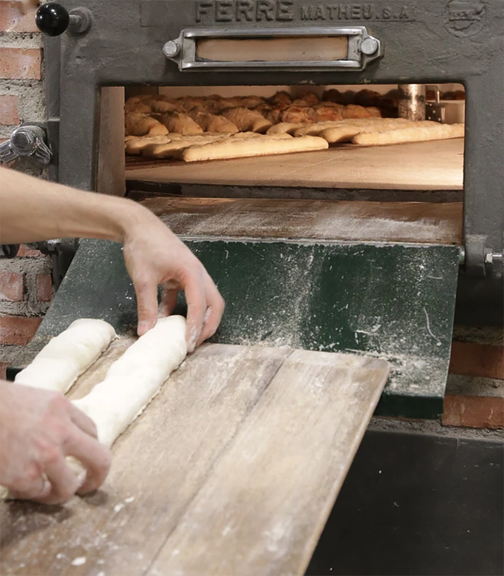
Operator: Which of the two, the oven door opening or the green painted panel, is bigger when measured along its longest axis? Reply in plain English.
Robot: Going by longest dimension, the larger of the oven door opening and the green painted panel is the oven door opening.
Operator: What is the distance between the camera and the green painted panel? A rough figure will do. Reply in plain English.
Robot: The camera is separated from the green painted panel by 1.6m.
